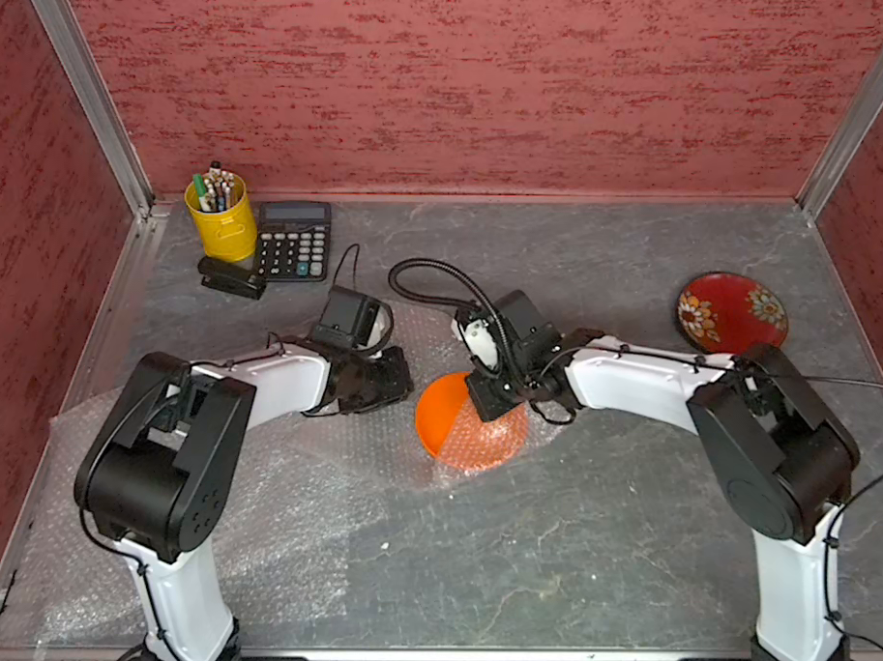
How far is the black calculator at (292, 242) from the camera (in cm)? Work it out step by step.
Edge pixels: (253, 242), (331, 242)
Physical size ≈ 12.6 cm
Size in the image = 331 − 253 = 78 px
Focal length ≈ 700 px
Distance = focal length × physical size / size in the image = 700 × 12.6 / 78 = 113.1 cm
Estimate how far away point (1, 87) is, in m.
0.88
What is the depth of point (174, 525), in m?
0.49
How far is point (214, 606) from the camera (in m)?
0.64
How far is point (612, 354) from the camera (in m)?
0.69
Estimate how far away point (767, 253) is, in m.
1.17
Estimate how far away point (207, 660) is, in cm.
63.4
